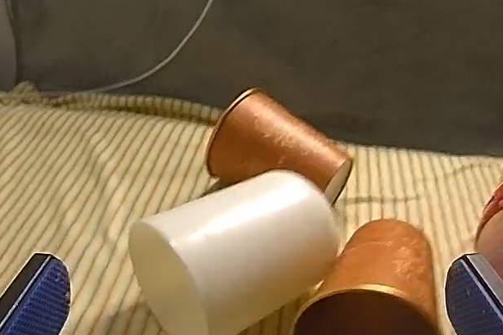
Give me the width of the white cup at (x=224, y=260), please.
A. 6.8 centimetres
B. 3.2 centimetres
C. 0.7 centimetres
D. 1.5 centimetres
A
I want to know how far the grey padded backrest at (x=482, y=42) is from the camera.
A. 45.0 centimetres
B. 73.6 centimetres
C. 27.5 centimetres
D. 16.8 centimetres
A
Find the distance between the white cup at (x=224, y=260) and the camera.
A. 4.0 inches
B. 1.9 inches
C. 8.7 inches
C
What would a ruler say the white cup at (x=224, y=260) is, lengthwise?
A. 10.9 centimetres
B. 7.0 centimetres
A
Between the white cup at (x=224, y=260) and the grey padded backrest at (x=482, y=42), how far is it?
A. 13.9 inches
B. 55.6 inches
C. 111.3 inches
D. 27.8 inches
A
